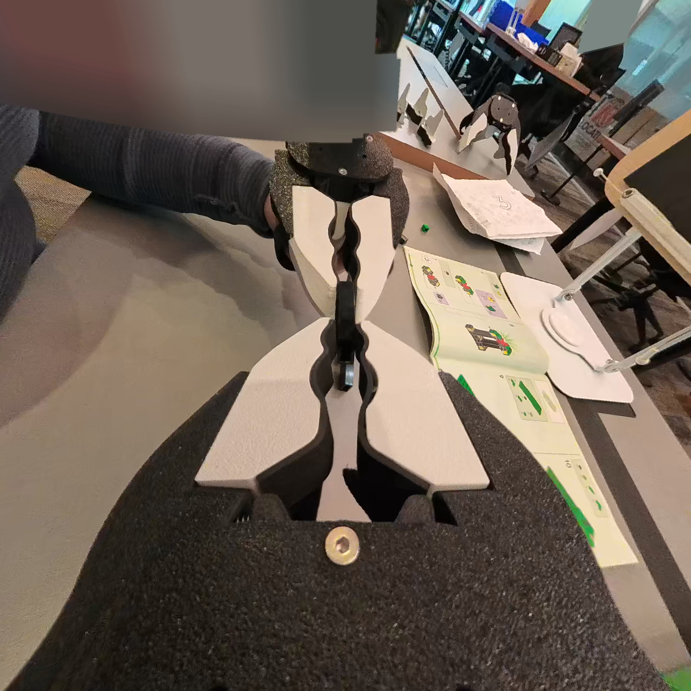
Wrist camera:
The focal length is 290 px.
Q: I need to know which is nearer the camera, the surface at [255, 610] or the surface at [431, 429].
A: the surface at [255, 610]
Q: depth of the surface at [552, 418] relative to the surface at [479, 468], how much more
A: 27.3 cm
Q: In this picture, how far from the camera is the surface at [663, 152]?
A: 36.2 cm
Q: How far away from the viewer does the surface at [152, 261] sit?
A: 26.9 cm
